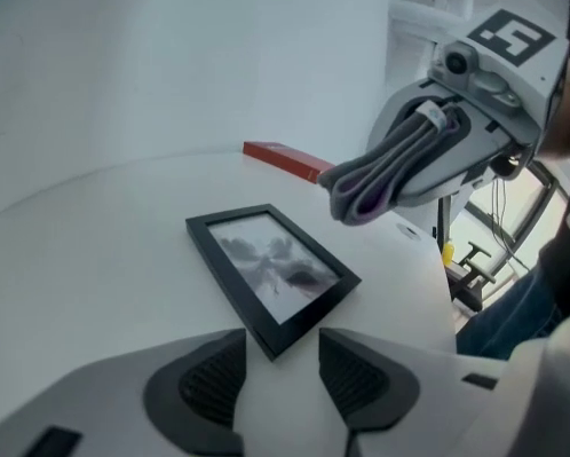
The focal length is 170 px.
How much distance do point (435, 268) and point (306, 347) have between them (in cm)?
31.6

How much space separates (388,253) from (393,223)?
15.8 centimetres

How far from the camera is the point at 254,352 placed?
92 millimetres

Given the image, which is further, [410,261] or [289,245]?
[410,261]

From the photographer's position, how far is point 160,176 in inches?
9.97

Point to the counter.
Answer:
(86, 254)

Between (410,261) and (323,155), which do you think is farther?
(323,155)

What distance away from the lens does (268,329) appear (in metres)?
0.10

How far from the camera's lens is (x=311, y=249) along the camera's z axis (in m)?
0.18

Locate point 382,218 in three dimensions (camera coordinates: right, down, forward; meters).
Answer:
(0.227, -0.027, 0.373)

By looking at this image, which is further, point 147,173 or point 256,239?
point 147,173

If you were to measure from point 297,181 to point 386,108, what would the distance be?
0.27m

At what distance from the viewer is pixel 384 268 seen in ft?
0.69

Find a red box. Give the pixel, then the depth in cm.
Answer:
(286, 162), 43.9 cm

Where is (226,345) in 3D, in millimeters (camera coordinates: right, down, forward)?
(-27, 52, 65)

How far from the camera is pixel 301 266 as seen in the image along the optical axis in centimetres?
16.2

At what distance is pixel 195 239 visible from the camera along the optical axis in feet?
0.49

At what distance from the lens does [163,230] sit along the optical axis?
156mm

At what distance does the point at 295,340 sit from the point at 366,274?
0.431 ft
